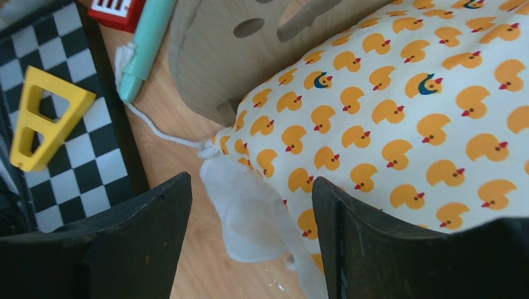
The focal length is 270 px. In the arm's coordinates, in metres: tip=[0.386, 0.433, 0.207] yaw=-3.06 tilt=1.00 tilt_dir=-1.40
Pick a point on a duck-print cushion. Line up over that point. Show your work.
Duck-print cushion: at (392, 115)
Where the gripper would land: (257, 180)
Error right in the picture ≈ 0.076 m
Error up in the picture ≈ 0.033 m
Picture right, in the arm's axes = (cos(yaw), sin(yaw)) = (cos(-3.06), sin(-3.06)) = (-0.997, -0.082)
Picture up, in the arm's axes = (-sin(yaw), cos(yaw)) = (0.082, -0.997)
Move = error right · picture right + error up · picture up = 0.076 · (-0.997, -0.082) + 0.033 · (0.082, -0.997) = (-0.073, -0.039) m
New position = tip + move = (0.386, 0.433) + (-0.073, -0.039) = (0.313, 0.394) m
Length of the move = √((-0.073)² + (-0.039)²) = 0.083 m
Already lined up (within 0.02 m)? 0.083 ≥ 0.02, so no
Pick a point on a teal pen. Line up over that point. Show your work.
Teal pen: at (156, 12)
Where the gripper would land: (257, 180)
Error right in the picture ≈ -0.152 m
Error up in the picture ≈ 0.215 m
Picture right, in the arm's axes = (cos(yaw), sin(yaw)) = (cos(-3.06), sin(-3.06)) = (-0.997, -0.082)
Picture up, in the arm's axes = (-sin(yaw), cos(yaw)) = (0.082, -0.997)
Move = error right · picture right + error up · picture up = -0.152 · (-0.997, -0.082) + 0.215 · (0.082, -0.997) = (0.169, -0.202) m
New position = tip + move = (0.386, 0.433) + (0.169, -0.202) = (0.555, 0.231) m
Length of the move = √(0.169² + (-0.202)²) = 0.263 m
Already lined up (within 0.02 m)? 0.263 ≥ 0.02, so no
